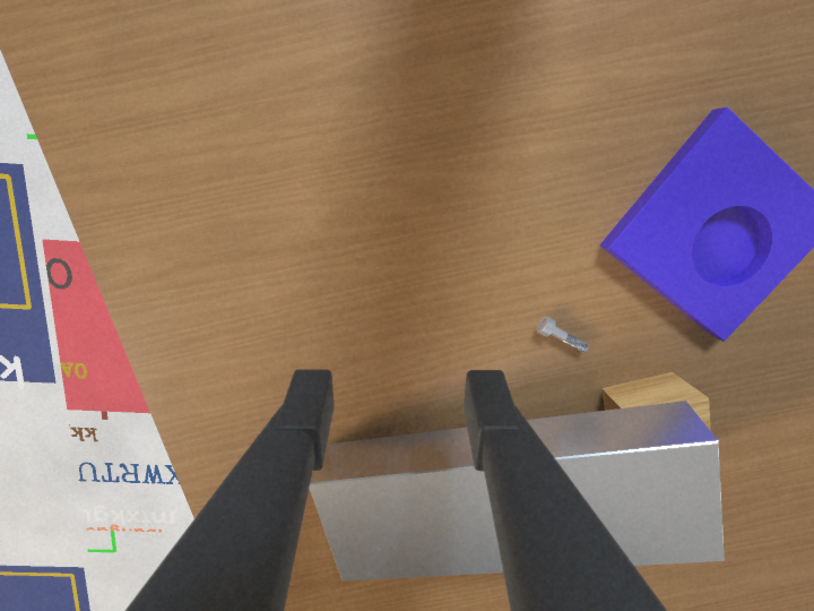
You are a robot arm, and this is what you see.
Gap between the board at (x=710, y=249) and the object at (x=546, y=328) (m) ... 0.03 m
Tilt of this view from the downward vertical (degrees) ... 16 deg
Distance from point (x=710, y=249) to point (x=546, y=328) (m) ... 0.07 m
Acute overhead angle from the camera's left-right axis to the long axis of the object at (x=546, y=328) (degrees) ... 30 deg
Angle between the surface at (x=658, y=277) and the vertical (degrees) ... 89 deg
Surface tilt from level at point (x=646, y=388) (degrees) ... 90 deg
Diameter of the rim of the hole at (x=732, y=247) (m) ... 0.03 m
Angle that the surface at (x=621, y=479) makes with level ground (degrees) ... 11 deg
